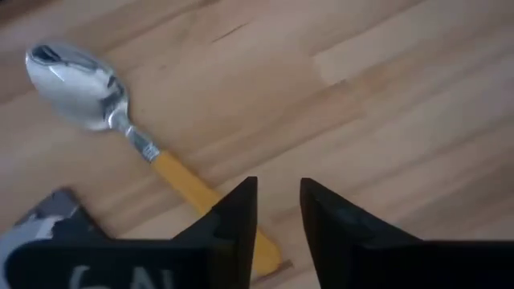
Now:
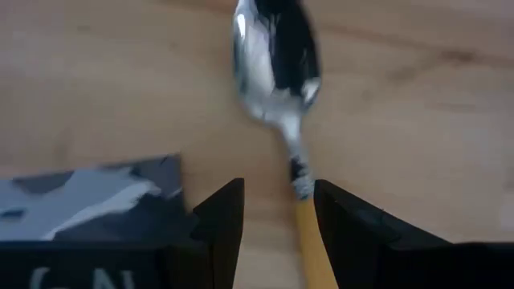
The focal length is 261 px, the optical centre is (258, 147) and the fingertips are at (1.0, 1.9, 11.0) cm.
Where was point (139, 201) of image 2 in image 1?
[53, 231]
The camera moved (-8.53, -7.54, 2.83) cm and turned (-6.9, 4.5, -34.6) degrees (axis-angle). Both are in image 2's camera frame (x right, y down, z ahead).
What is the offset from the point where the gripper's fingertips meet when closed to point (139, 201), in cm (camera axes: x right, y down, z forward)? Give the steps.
In image 1: (53, 231)
Lens distortion: small
With the camera's turn undone = (53, 231) rotated by (6.9, -4.5, 34.6) degrees = (16, 59)
Parallax in y = 59 - 201 = -142 px
Pixels from centre = 59 - 147 = -88 px
Depth = (focal length * move down - pixels from centre * move ahead) / parallax = (261 * (-7.54) - (-88) * 2.83) / (-142) = (-1967.94 - (-249.04)) / (-142) = -1718.9 / (-142) = 12.1 cm
Right of the camera = (x - centre x) * depth / focal length = (139 - 258) * 12.1 / 261 = -5.5 cm
Down from the camera = (y - centre y) * depth / focal length = (201 - 147) * 12.1 / 261 = 2.5 cm
From the fingertips = (right, down, depth) - fingertips = (-5.5, 2.5, 12.1) - (1.0, 1.9, 11.0) = (-6.5, 0.6, 1.1) cm
Would the fingertips close on that exact spot? no
